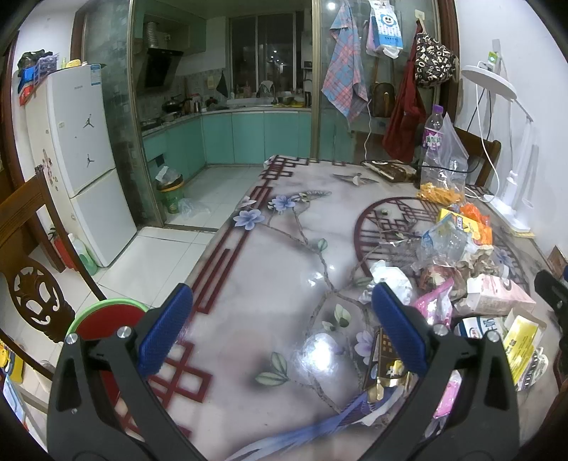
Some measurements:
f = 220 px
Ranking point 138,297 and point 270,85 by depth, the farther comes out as point 270,85.
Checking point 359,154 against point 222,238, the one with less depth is point 222,238.
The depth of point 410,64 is 70.1 cm.
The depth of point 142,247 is 143.3 cm.
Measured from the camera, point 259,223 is 40.1 cm away.
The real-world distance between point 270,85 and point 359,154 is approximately 200.2 cm.
